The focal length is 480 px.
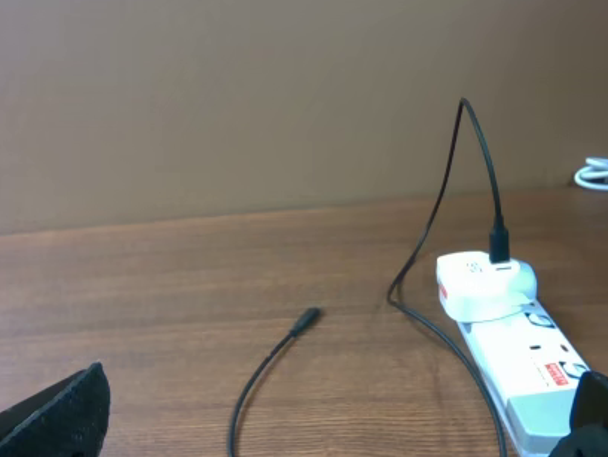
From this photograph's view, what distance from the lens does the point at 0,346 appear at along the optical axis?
444 mm

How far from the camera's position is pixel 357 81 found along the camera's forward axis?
56.0cm

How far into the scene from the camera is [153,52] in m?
0.560

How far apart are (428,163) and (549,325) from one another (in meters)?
0.306

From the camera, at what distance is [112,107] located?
23.31 inches

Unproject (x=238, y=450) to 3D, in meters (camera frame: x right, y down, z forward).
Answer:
(-0.040, 0.139, 0.308)

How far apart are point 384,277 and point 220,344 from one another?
16.3 cm

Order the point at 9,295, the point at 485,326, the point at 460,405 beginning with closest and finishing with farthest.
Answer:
the point at 460,405, the point at 485,326, the point at 9,295

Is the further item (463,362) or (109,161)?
(109,161)

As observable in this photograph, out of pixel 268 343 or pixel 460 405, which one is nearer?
pixel 460 405

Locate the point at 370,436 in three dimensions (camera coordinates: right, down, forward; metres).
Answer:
(0.043, 0.130, 0.301)

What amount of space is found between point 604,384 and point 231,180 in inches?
22.45

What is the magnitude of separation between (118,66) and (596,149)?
592 millimetres

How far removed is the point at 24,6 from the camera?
1.788 ft

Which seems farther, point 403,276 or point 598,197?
point 598,197

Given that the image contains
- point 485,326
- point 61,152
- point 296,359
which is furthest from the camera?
point 61,152

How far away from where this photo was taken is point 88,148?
0.617m

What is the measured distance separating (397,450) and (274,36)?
442mm

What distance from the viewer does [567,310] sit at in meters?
0.380

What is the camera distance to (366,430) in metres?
0.307

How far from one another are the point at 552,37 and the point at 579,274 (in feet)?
0.930

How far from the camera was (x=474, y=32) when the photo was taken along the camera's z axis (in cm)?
52.8

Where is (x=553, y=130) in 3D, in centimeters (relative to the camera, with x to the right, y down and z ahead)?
(31.1, -12.2, 57.3)
